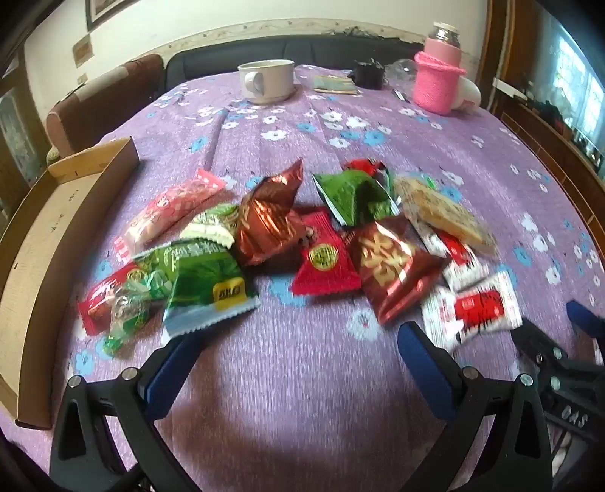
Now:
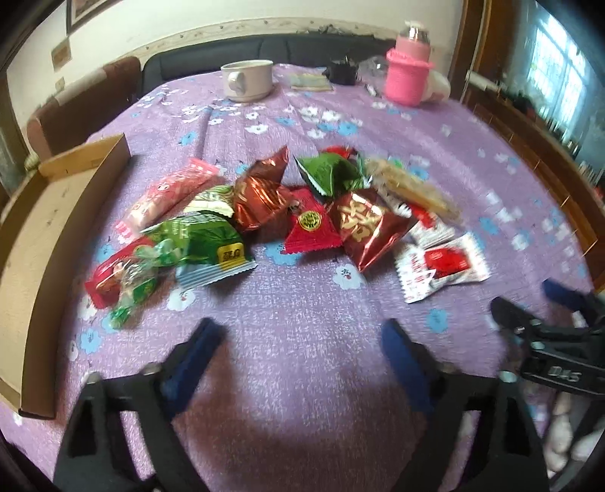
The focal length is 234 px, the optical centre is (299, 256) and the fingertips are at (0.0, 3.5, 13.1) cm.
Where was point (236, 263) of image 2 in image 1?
[235, 301]
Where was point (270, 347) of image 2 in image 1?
[267, 401]
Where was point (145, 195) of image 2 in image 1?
[145, 210]
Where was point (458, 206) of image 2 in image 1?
[493, 236]
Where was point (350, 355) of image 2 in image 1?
[356, 417]
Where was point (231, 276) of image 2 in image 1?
[228, 319]
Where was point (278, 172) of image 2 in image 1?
[289, 193]
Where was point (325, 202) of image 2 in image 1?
[344, 231]
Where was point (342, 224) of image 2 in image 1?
[362, 261]
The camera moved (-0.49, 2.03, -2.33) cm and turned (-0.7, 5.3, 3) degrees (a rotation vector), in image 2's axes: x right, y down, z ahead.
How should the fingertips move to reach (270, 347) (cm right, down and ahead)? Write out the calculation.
Match in image 1: (267, 401)
Lens distortion: too large to triangulate
Estimated depth ≈ 11.8 cm
Right of the camera ≈ -1.6 cm
Down from the camera ≈ 4.9 cm
From the fingertips = (right, down, depth) - fingertips = (-1.6, 4.9, 11.8) - (0.0, 3.5, 13.1) = (-1.6, 1.4, -1.3) cm
If I closed now, would that point be between the fingertips? maybe
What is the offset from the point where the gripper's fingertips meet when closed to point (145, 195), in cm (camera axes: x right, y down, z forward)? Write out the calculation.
Match in image 1: (145, 210)
Lens distortion: noticeable, but triangulation still works here
With the camera's turn undone = (145, 210) rotated by (0.7, -5.3, -3) degrees = (109, 213)
Shift in x = 109 - 145 = -36 px
Pixels from centre = 109 - 299 = -190 px
Depth = (focal length × move right - pixels from centre × move ahead) / shift = (234 × (-0.49) - (-190) × (-2.33)) / (-36) = (-114.66 - 442.7) / (-36) = -557.36 / (-36) = 15.5 cm
Right of the camera ≈ -12.5 cm
Down from the camera ≈ -4.9 cm
From the fingertips = (right, down, depth) - fingertips = (-12.5, -4.9, 15.5) - (0.0, 3.5, 13.1) = (-12.5, -8.4, 2.4) cm
If I closed now, would that point be between the fingertips? no
